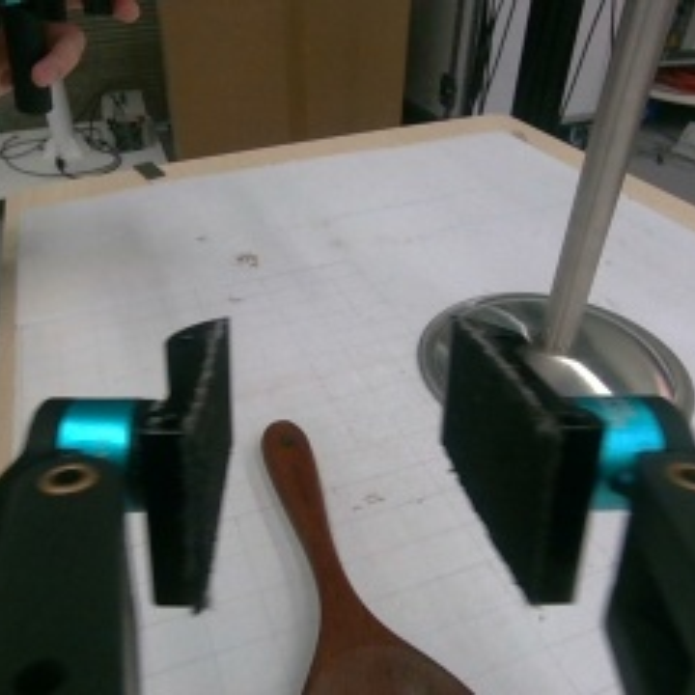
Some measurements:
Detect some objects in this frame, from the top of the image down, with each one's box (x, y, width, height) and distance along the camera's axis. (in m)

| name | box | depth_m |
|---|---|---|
| brown cardboard box | [159, 0, 252, 159] | 1.835 |
| metal pole stand | [420, 0, 275, 414] | 0.361 |
| metal pole stand | [43, 81, 70, 96] | 2.149 |
| brown wooden spoon | [261, 420, 208, 275] | 0.217 |

